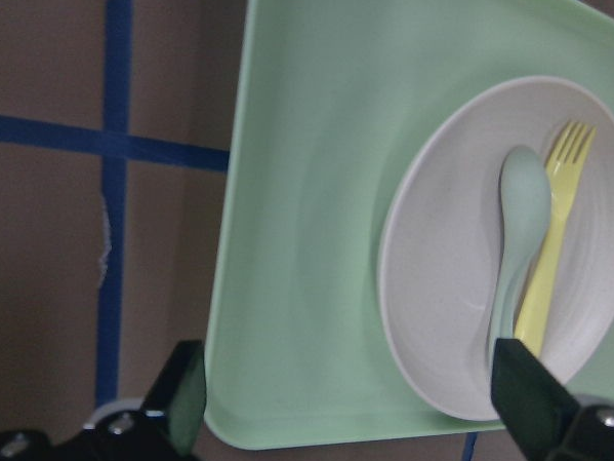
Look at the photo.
How far from point (308, 310) is point (372, 323)?
(a) 0.010 metres (b) 0.042 metres (c) 0.026 metres (d) 0.017 metres
Answer: (b)
I'd like the distance from the camera to point (15, 306).
(a) 0.125 metres (b) 0.050 metres (c) 0.199 metres (d) 0.079 metres
Answer: (c)
Order point (74, 220) and point (548, 163) by distance to the camera: which is closest?
(a) point (74, 220) (b) point (548, 163)
Answer: (a)
How much farther from the viewer is point (317, 373) than point (182, 357)?
(a) 0.093 metres (b) 0.134 metres
Answer: (b)
Estimate depth: point (372, 323).
(a) 0.149 metres (b) 0.271 metres (c) 0.491 metres
Answer: (b)
